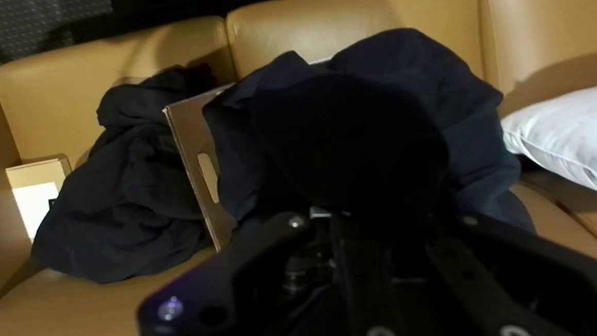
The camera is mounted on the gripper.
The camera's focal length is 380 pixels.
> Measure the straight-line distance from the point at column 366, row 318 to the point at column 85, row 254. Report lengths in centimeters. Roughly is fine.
roughly 81 cm
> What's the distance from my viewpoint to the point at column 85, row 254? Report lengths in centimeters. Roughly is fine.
75 cm or so.
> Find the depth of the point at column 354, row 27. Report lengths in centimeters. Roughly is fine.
Estimated at 90 cm.
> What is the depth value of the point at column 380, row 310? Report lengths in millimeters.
That's 77 mm.
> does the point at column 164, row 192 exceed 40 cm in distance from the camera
yes
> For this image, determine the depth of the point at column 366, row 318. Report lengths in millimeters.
Maybe 74 mm.
